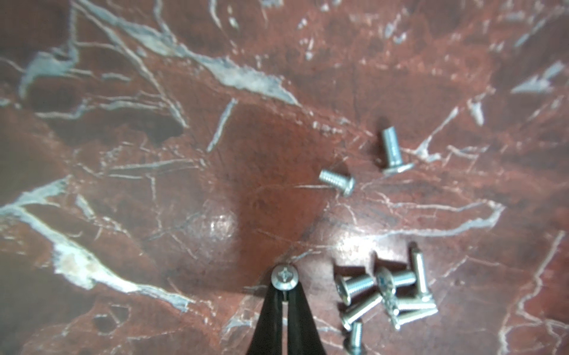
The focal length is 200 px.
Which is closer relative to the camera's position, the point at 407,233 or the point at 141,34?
the point at 141,34

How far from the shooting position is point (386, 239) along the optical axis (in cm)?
8.9

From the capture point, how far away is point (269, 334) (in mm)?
63

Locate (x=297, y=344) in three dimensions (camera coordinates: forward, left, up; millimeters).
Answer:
(60, -4, -47)

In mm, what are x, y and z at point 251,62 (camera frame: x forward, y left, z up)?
(71, 12, 38)

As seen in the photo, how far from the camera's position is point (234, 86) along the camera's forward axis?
73 millimetres

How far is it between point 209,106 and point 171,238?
0.190 ft

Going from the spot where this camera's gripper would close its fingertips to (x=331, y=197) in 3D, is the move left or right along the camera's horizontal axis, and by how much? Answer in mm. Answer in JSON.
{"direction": "right", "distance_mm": 20}

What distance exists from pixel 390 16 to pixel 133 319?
0.553 feet

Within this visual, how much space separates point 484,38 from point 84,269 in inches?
7.37

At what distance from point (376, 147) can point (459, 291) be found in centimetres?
8.2

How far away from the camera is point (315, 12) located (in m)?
0.067

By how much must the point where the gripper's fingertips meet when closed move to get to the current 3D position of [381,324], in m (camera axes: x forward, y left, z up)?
(0.007, -0.050, -0.021)

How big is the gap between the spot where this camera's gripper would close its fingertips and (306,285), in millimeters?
11

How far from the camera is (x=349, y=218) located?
8.7 centimetres

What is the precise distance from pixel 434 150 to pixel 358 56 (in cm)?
4.6

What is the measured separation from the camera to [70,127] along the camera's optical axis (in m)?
0.077

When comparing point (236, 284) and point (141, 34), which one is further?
point (236, 284)

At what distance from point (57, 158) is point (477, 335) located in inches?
8.37

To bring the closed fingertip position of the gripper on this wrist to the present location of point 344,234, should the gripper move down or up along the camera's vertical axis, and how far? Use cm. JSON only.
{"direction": "up", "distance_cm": 2.7}

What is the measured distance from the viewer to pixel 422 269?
0.089 meters

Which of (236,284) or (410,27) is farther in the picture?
(236,284)

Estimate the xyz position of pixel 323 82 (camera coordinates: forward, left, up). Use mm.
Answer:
(72, -14, 32)

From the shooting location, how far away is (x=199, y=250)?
0.091m

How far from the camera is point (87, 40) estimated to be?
69 millimetres
